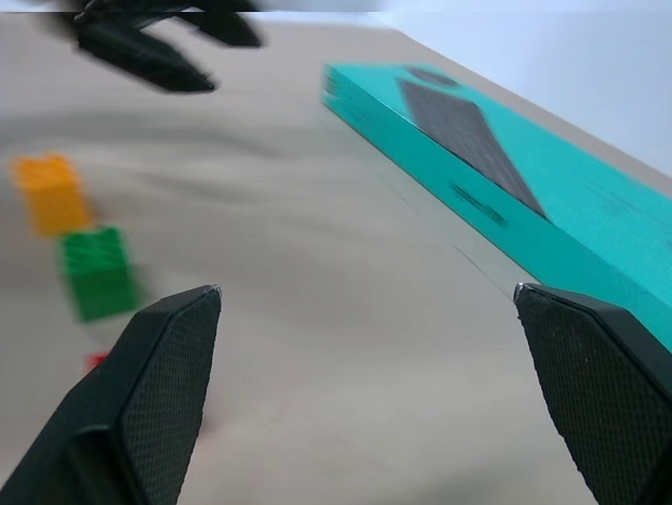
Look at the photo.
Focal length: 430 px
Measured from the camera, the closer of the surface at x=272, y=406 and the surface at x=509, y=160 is the surface at x=272, y=406.
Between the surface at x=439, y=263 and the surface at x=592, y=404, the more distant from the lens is the surface at x=439, y=263.
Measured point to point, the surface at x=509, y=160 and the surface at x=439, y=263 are 0.123 metres apart.
